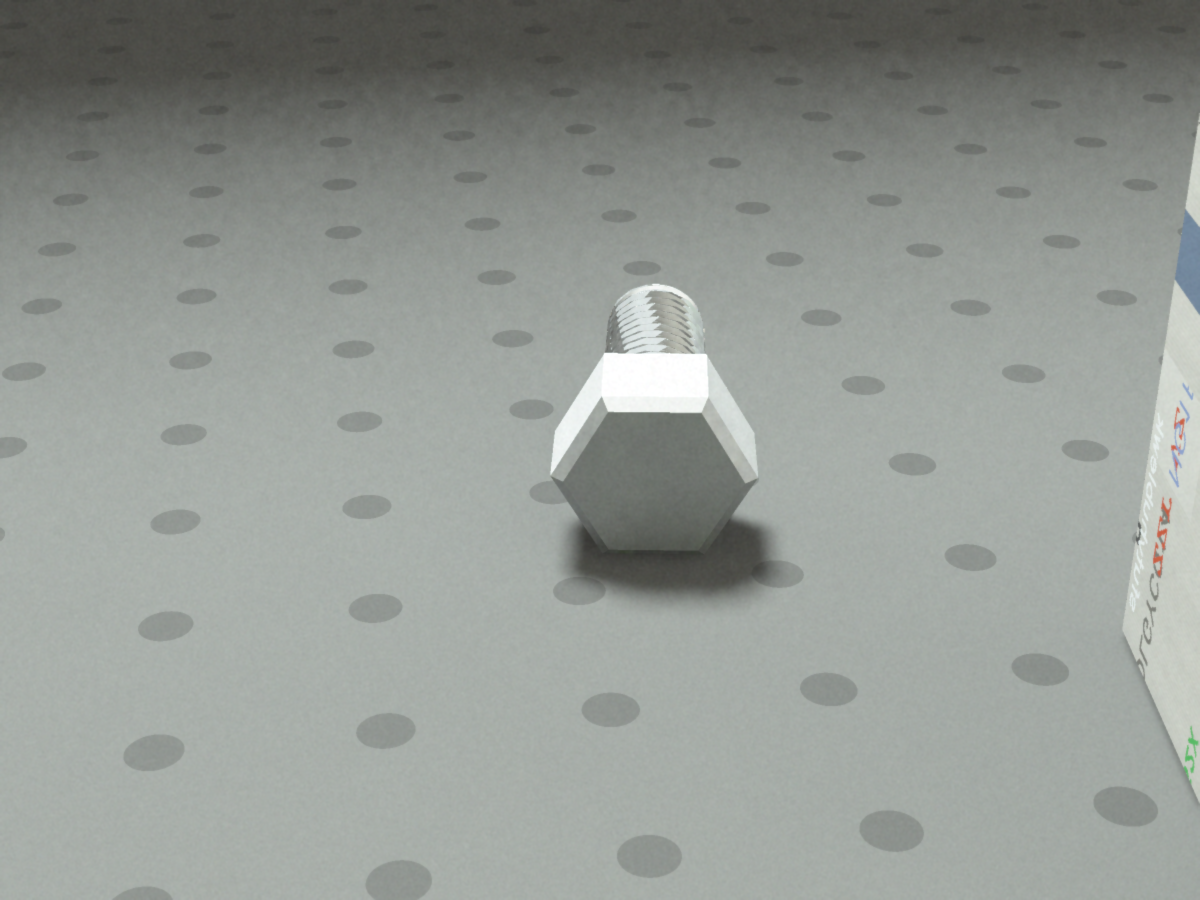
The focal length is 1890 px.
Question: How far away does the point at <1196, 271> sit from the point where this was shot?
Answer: The point at <1196, 271> sits about 21.7 centimeters away.

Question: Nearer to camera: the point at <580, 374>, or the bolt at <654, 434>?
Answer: The bolt at <654, 434> is in front.

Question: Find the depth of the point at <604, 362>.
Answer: The depth is 26.5 centimeters.

